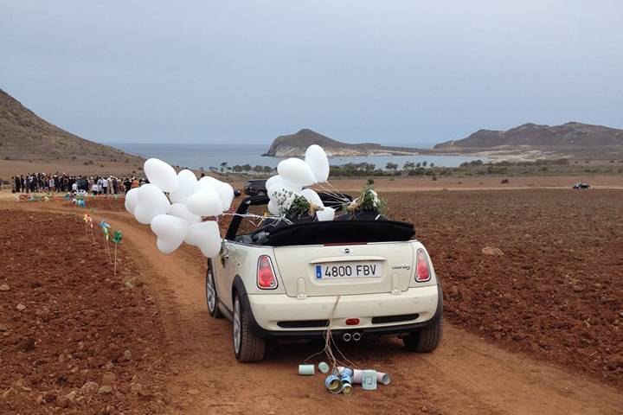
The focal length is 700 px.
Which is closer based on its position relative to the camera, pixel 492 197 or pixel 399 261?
pixel 399 261

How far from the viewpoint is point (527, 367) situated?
6797mm

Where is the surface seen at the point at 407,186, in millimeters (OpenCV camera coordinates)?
(8399, -1846, 61250)

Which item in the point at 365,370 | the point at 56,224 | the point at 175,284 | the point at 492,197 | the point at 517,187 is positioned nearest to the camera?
the point at 365,370

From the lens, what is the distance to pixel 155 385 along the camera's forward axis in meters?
6.06

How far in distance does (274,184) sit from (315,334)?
2031 millimetres

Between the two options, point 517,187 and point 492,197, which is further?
point 517,187

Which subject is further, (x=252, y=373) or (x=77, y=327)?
(x=77, y=327)

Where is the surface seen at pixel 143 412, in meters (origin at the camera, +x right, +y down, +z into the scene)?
(-1.29, 1.57, 5.39)

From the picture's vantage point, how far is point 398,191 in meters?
50.5

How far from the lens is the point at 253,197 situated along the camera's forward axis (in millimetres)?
8227

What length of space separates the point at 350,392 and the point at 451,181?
6580 centimetres

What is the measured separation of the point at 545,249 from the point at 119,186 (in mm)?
35589

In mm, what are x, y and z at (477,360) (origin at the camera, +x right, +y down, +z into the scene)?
(1652, 1523, 7016)

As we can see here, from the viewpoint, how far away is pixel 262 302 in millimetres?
6344

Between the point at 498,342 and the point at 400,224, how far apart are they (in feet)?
6.73

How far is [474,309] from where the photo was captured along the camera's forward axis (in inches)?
351

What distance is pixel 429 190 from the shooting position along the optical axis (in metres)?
50.8

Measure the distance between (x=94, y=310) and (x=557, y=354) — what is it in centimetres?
561

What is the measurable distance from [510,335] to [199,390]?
11.8 feet

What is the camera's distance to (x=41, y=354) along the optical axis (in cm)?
706

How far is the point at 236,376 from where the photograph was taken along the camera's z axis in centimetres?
640

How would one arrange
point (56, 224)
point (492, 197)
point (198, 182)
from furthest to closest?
point (492, 197) > point (56, 224) > point (198, 182)
